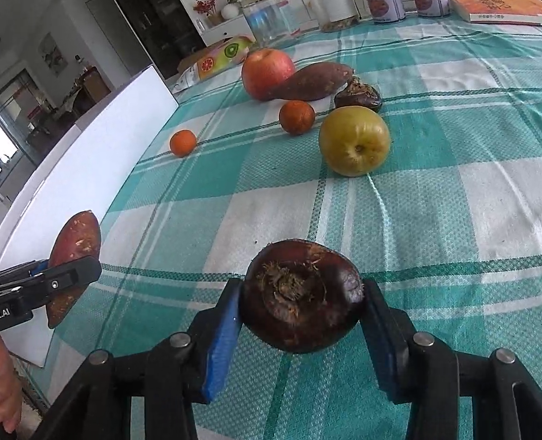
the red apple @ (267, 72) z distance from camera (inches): 11.9
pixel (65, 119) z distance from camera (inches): 129.0
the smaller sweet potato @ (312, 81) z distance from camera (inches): 10.5
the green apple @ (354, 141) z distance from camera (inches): 6.6
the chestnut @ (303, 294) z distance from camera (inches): 4.0
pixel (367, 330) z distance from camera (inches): 3.7
